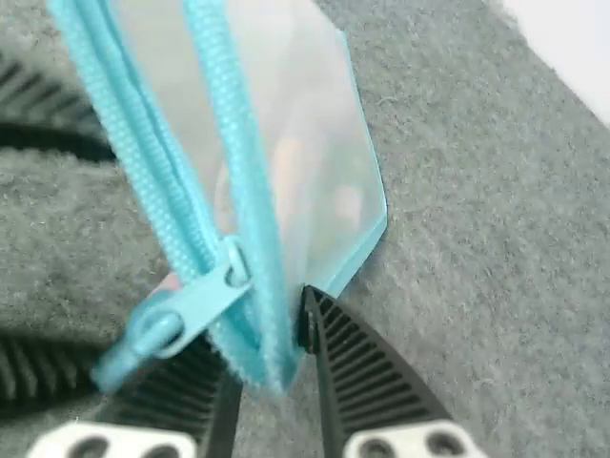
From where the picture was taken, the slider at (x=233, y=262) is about 89 millimetres away.
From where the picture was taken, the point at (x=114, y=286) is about 216 millimetres away.
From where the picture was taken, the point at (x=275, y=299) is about 93 millimetres away.
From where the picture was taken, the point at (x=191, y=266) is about 89 millimetres away.
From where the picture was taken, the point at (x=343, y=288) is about 253 millimetres away.
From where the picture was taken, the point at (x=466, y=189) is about 308 millimetres away.
